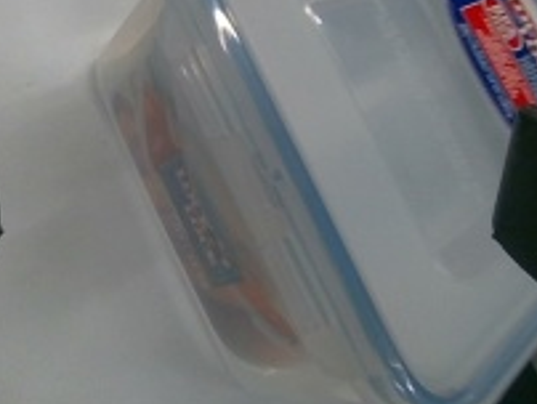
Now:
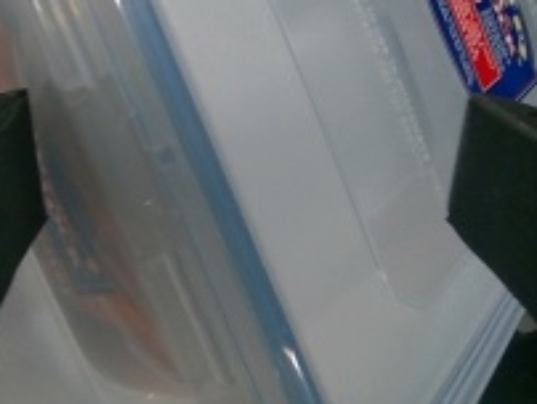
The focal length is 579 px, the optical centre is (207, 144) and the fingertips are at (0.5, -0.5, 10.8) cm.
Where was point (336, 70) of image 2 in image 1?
[397, 113]
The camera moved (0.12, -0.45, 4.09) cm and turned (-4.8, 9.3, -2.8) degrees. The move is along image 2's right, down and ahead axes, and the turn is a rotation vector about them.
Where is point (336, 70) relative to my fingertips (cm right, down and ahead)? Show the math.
Same point in image 1: (397, 113)
Lens distortion: small
Without the rotation = (397, 113) rotated by (4.8, -9.3, 2.8) degrees = (301, 73)
Shift in x = 301 - 336 = -35 px
Pixels from centre = 301 - 207 = 94 px
Depth = (focal length * move right - pixels from centre * move ahead) / shift = (579 * 0.12 - 94 * 4.09) / (-35) = (69.48 - 384.46) / (-35) = -314.98 / (-35) = 9.0 cm
Right of the camera = (x - centre x) * depth / focal length = (336 - 207) * 9.0 / 579 = 2.0 cm
Down from the camera = (y - centre y) * depth / focal length = (70 - 144) * 9.0 / 579 = -1.2 cm
From the fingertips = (right, down, depth) - fingertips = (2.0, -1.2, 9.0) - (0.5, -0.5, 10.8) = (1.5, -0.7, -1.8) cm
If I closed now, would that point be between the fingertips? maybe
